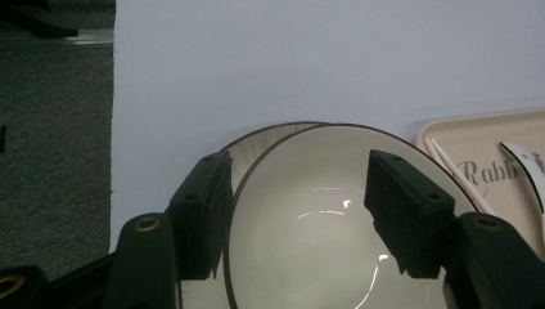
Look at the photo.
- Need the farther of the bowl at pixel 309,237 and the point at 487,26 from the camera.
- the point at 487,26
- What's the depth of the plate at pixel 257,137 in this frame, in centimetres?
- about 17.7 centimetres
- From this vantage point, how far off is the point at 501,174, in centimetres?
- about 23.2 centimetres
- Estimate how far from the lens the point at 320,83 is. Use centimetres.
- about 25.3 centimetres
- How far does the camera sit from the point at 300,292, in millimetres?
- about 169 millimetres
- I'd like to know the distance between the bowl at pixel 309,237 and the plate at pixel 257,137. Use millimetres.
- about 75 millimetres
